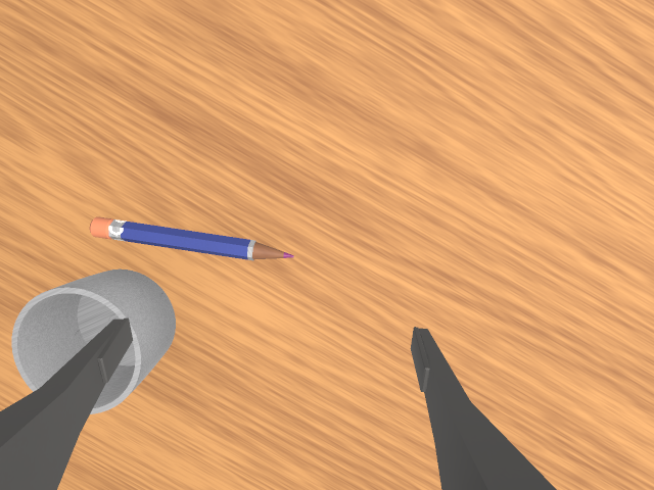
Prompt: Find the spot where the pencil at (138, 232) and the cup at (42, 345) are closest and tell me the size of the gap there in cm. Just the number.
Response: 1.3

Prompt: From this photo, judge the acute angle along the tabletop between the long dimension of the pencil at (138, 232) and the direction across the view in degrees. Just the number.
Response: 8

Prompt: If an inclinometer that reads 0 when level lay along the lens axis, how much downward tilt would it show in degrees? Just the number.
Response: 78

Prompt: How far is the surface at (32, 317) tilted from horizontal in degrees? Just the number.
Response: 89

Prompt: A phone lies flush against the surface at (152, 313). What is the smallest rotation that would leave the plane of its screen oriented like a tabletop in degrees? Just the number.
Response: 87

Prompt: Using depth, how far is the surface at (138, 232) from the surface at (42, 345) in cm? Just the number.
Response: 6.0

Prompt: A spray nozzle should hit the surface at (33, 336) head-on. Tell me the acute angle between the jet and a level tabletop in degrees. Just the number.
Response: 2

